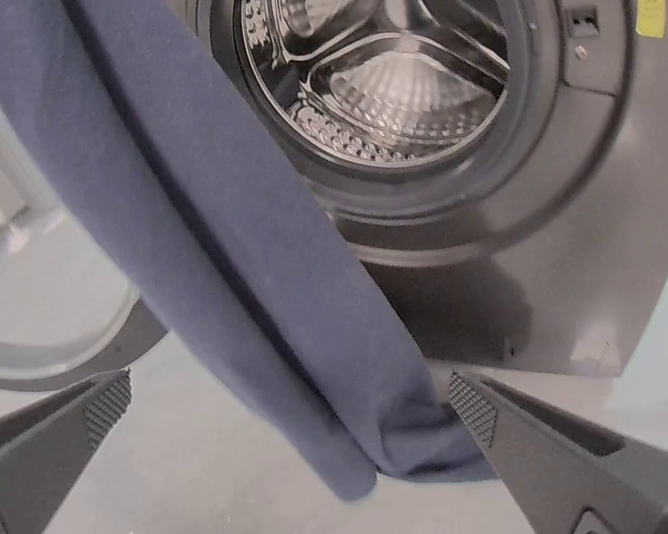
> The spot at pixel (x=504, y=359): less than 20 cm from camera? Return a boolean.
False
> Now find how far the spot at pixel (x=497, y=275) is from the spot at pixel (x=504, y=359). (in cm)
17.0 cm
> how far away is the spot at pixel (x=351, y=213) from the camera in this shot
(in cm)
39.5 cm
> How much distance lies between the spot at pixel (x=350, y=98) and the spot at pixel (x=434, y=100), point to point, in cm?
15.4 cm
